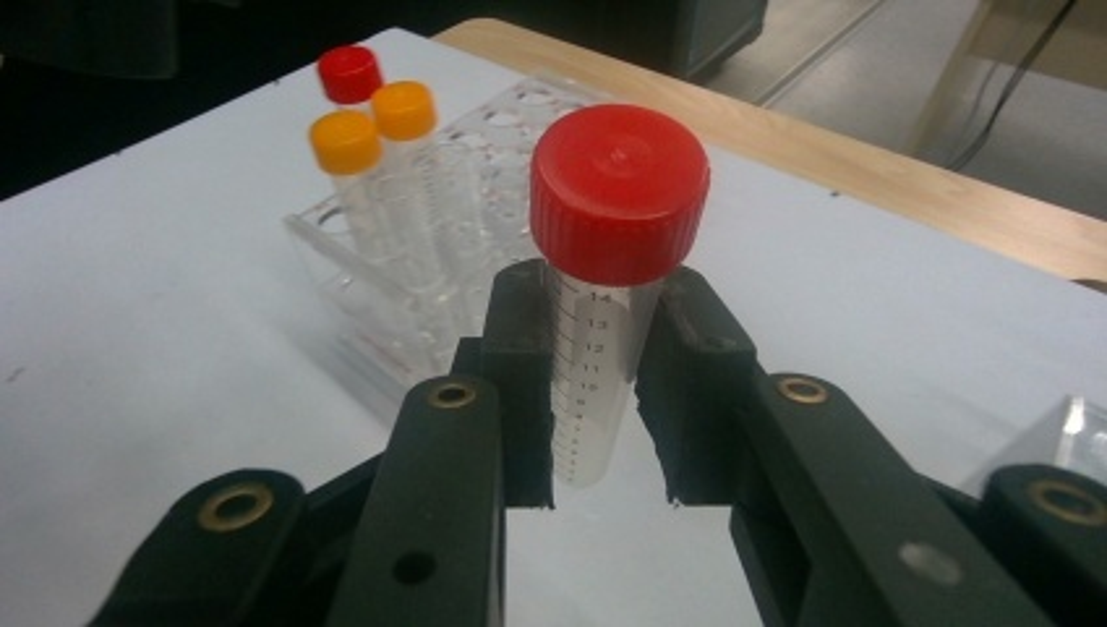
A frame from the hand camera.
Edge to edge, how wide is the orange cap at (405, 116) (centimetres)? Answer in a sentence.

The physical width of the orange cap at (405, 116) comes out to 1.9 centimetres.

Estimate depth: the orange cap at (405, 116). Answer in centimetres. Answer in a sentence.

Along the camera's viewing axis, the orange cap at (405, 116) is 18.4 centimetres out.

